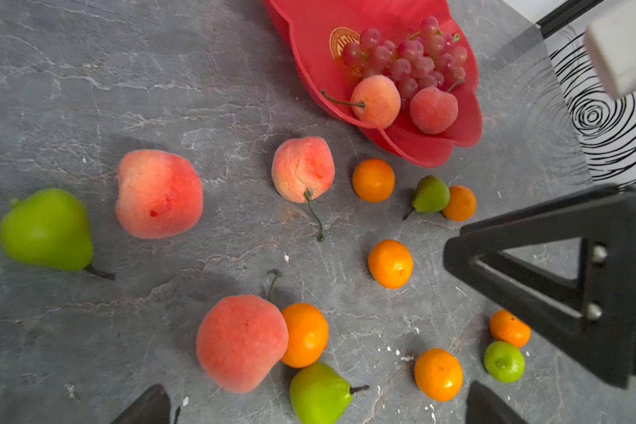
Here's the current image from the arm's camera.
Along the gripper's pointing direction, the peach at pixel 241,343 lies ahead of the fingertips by 5.5 centimetres.
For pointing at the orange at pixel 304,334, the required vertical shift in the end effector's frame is down.
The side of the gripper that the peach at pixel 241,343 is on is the left.
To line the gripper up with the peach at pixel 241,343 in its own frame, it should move 3.4 centimetres left and 3.9 centimetres down.
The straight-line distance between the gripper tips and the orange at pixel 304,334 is 9.8 centimetres.
